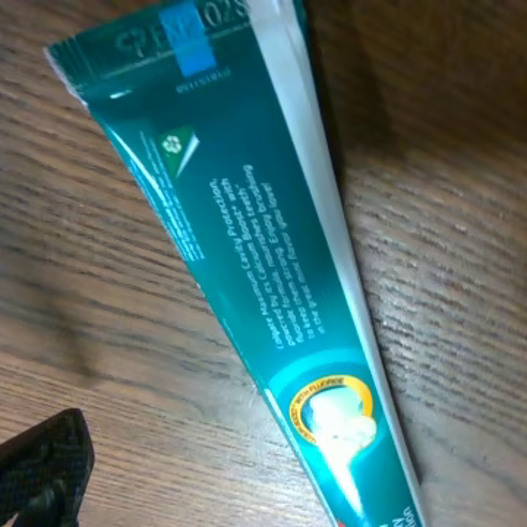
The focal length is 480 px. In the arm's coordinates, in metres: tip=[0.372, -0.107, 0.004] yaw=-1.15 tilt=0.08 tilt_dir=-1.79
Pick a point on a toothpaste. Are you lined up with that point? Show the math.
Toothpaste: pixel (186, 73)
Where the gripper would land: (316, 436)
Error right in the picture ≈ -0.018 m
Error up in the picture ≈ 0.067 m
Picture right, in the arm's axes = (cos(yaw), sin(yaw)) = (cos(-1.15), sin(-1.15)) = (0.408, -0.913)
Picture up, in the arm's axes = (-sin(yaw), cos(yaw)) = (0.913, 0.408)
Move = error right × picture right + error up × picture up = -0.018 × (0.408, -0.913) + 0.067 × (0.913, 0.408) = (0.054, 0.044) m
Goal = tip + move = (0.372, -0.107) + (0.054, 0.044) = (0.426, -0.063) m
Length of the move = √(0.054² + 0.044²) = 0.070 m
Lined up (within 0.02 m)? 0.070 ≥ 0.02, so no
